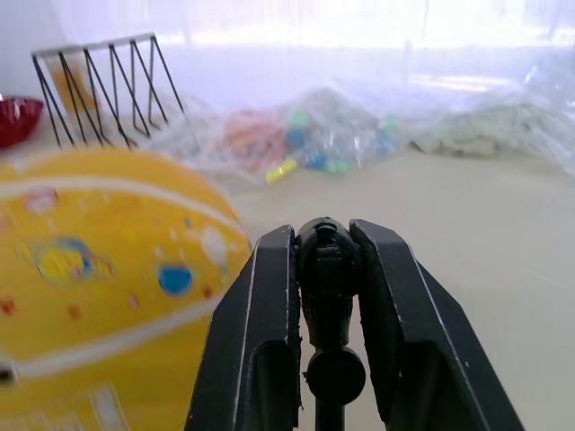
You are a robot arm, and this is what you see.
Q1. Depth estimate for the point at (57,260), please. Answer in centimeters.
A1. 12.8 centimeters

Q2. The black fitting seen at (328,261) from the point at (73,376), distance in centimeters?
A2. 10.5 centimeters

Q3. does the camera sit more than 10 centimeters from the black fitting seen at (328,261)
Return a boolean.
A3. false

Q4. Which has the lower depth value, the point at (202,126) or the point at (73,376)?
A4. the point at (73,376)

